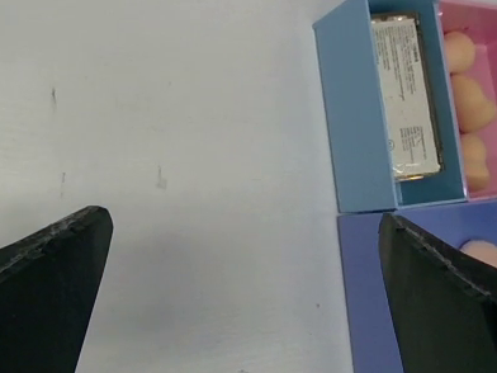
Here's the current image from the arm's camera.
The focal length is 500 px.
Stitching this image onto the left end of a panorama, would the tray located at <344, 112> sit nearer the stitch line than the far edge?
yes
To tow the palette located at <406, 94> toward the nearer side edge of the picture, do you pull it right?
yes
